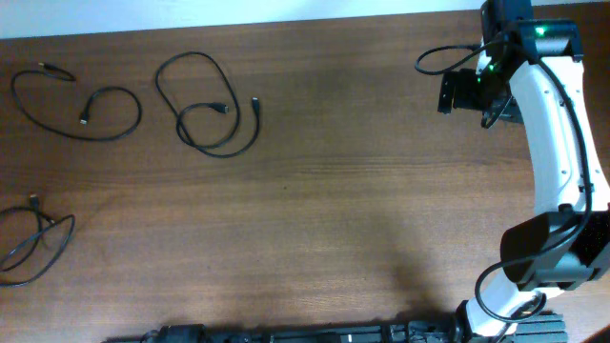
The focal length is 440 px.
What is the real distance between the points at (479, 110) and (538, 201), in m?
0.24
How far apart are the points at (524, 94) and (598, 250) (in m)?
0.19
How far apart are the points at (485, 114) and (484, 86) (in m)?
0.07
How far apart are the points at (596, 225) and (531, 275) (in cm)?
9.0
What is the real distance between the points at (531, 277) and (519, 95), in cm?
21.0
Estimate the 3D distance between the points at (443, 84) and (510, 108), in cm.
10.8
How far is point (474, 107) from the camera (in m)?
0.67
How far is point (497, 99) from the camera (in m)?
0.63
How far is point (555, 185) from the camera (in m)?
0.45
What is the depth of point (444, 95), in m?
0.70
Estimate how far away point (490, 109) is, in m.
0.67
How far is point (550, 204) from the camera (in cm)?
44.7
